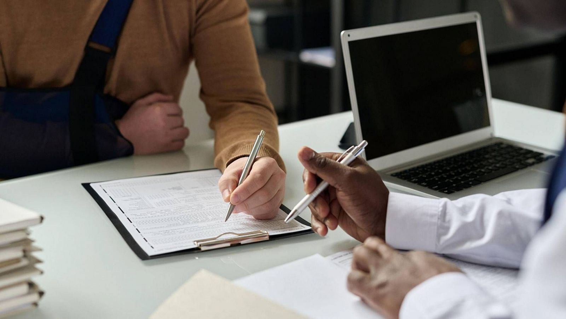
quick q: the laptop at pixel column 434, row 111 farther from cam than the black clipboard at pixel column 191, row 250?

yes

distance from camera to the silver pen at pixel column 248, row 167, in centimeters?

121.9

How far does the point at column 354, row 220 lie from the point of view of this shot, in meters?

1.116

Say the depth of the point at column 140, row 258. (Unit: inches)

42.4

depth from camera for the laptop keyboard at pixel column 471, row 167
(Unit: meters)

1.385

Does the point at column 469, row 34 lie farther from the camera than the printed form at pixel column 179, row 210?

yes

